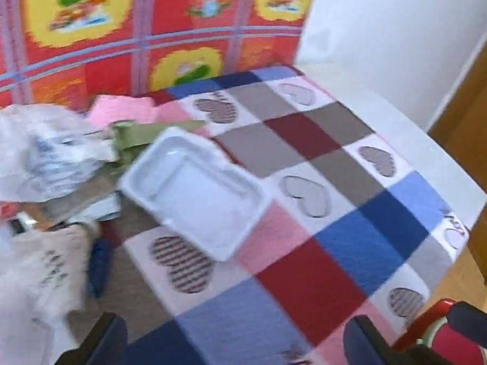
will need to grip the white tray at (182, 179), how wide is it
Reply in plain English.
For the white tray at (182, 179), the width is 7.6 cm.
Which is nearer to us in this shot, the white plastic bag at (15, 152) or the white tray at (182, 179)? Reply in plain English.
Of the white plastic bag at (15, 152) and the white tray at (182, 179), the lower depth value goes to the white plastic bag.
